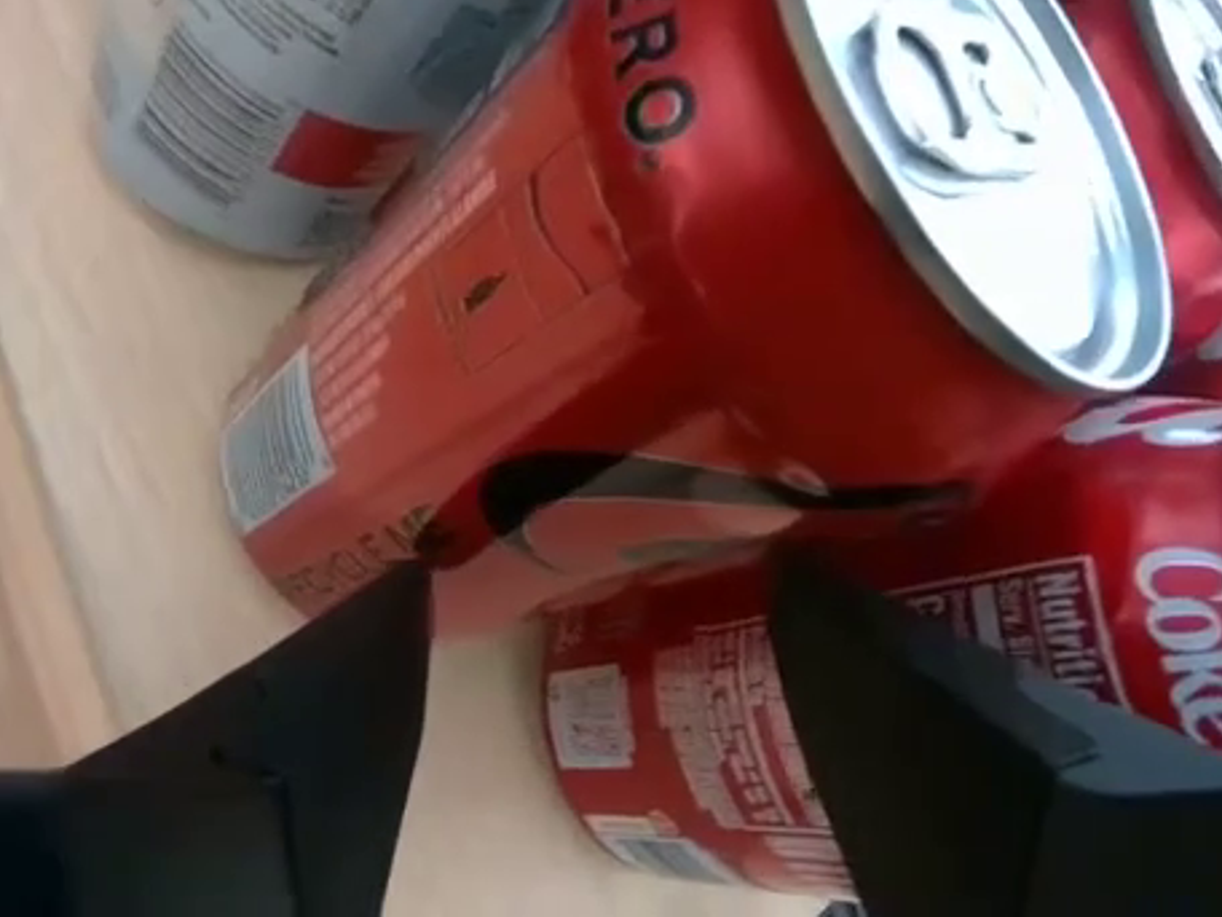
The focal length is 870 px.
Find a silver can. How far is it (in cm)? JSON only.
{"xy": [277, 167], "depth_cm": 13.8}
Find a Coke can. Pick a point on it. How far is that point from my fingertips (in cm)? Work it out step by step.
Where the fingertips would meet: at (611, 587), depth ≈ 10.9 cm
Coke can: at (687, 328), depth ≈ 7.8 cm
Ahead = object depth - fingertip depth = 7.8 - 10.9 = -3.1 cm
Right of the fingertips ≈ 0.4 cm
Down from the fingertips ≈ -2.8 cm
Total distance = sqrt(ahead^2 + right^2 + down^2) = sqrt((-3.1)^2 + 0.4^2 + (-2.8)^2) = 4.2 cm
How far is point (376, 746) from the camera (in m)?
0.080
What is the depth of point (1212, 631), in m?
0.089
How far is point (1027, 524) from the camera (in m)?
0.102
